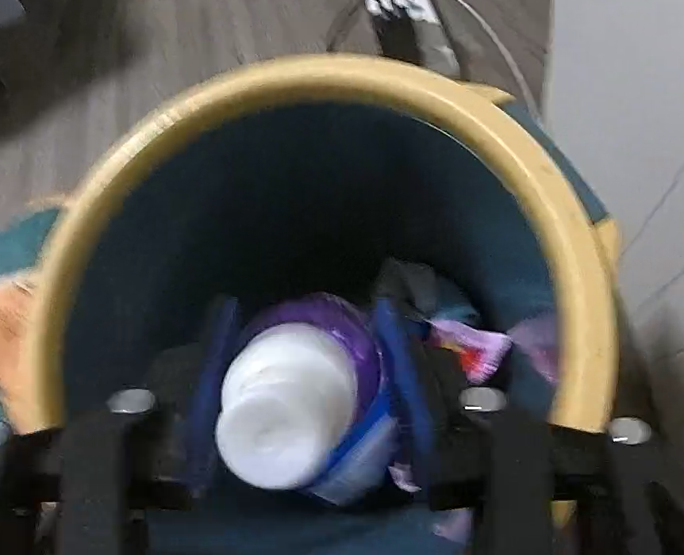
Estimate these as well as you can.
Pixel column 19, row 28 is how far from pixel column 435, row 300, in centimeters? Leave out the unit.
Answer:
84.3
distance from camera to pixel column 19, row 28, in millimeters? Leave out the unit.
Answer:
650
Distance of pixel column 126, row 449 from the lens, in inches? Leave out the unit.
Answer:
2.8
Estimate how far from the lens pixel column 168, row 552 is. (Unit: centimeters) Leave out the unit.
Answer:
18.9
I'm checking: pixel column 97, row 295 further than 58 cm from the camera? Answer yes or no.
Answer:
No
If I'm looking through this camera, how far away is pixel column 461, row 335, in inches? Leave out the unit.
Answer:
12.1
